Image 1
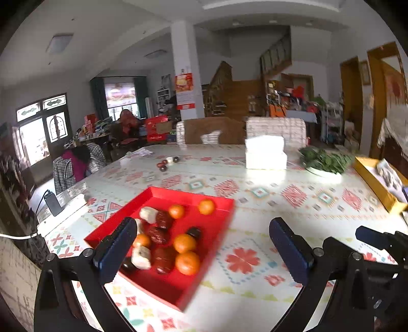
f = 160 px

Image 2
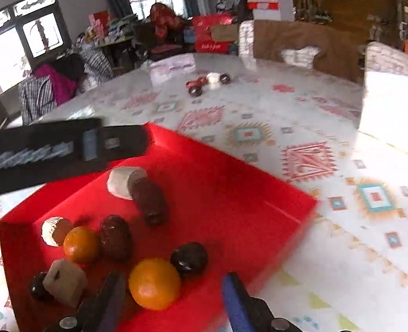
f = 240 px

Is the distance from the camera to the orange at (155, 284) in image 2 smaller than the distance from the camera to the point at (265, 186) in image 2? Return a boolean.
True
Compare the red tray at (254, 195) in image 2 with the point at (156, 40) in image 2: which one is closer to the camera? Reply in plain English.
The red tray at (254, 195) in image 2.
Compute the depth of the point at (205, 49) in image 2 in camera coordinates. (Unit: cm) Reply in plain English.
Maybe 258.5 centimeters.
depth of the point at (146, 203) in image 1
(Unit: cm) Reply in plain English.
I'd say 38.8 centimeters.
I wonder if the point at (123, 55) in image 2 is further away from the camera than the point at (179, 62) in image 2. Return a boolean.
True
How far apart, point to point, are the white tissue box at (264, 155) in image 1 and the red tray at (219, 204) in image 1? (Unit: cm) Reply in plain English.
Somewhere around 25.1 centimeters.
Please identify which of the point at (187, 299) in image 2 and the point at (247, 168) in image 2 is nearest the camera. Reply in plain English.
The point at (187, 299) in image 2.
